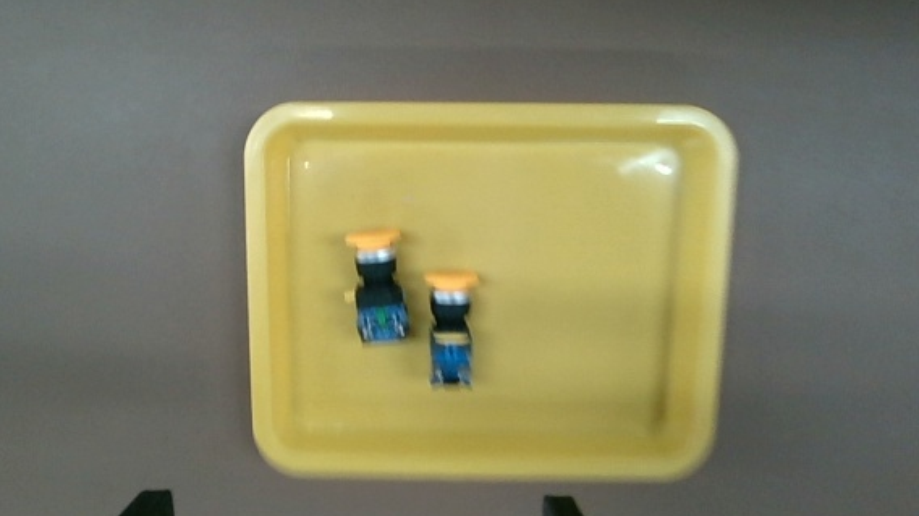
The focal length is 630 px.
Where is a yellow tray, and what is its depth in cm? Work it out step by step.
Location: (589, 212)
Edges: (250, 289), (724, 292)
Span in the image = √((724 - 250)² + (292 - 289)²) = 474 px
Real span ≈ 33.3 cm
Distance from the camera = focal length · real span / span in the image = 630 · 33.3 / 474 = 44.3 cm
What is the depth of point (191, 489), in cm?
49.1
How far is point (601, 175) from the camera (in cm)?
45.0
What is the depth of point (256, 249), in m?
0.437
